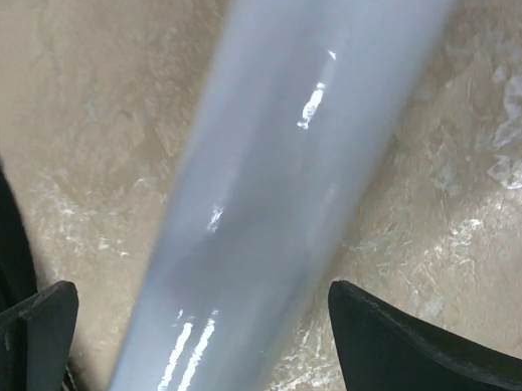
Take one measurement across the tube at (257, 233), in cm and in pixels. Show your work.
Real span ≈ 7.0 cm
Opposite edges: (172, 192), (325, 266)
Apparent span = √((325 - 172)² + (266 - 192)²) = 170 px
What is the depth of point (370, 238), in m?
0.188
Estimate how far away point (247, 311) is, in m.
0.178
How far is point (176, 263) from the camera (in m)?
0.178
